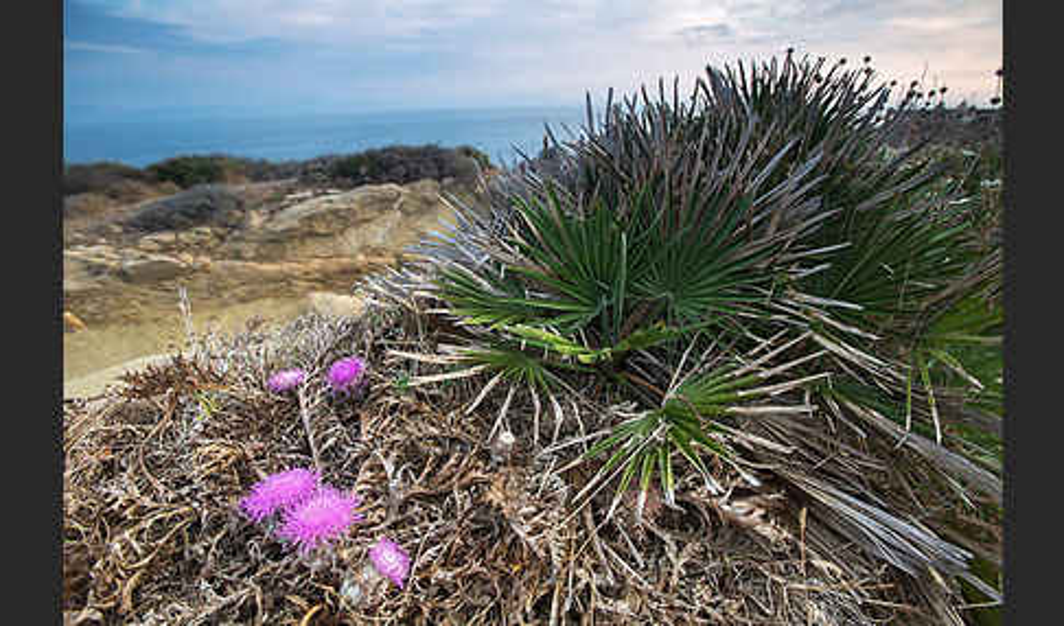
The pink thistle flower near (320, 517) — depth?
Answer:
approximately 39.4 centimeters
what length is the pink thistle flower near (320, 517)
Answer:
approximately 5.0 centimeters
